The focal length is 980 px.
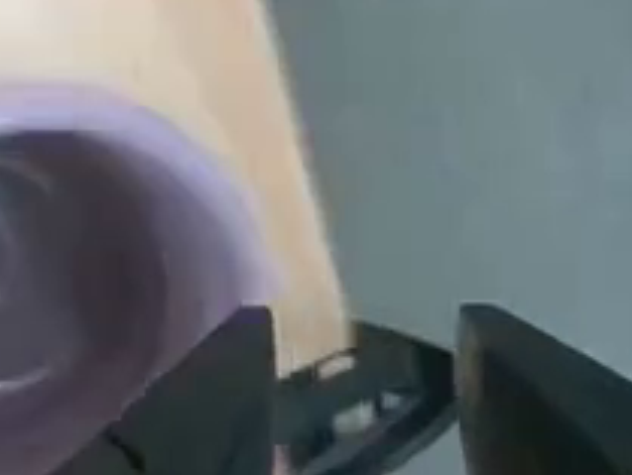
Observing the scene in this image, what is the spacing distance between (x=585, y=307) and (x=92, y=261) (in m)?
1.540

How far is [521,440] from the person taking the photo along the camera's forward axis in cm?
8.5

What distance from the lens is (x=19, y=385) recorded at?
0.258m

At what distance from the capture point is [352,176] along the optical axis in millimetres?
1468

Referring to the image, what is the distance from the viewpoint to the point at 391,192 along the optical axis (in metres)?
1.502

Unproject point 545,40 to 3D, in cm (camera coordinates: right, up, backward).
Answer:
(37.8, 32.7, -162.9)

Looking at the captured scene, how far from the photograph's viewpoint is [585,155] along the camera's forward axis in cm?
168.4

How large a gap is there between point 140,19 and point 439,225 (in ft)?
4.254

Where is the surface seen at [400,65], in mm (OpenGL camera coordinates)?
(127, 264, -1495)

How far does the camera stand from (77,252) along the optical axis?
25.5cm

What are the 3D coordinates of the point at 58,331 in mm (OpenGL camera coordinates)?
(-68, -25, -260)

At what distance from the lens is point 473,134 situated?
156.9cm

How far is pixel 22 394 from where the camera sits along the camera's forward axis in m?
0.258

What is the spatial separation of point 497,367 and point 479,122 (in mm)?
1516

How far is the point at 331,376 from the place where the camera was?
1.009ft
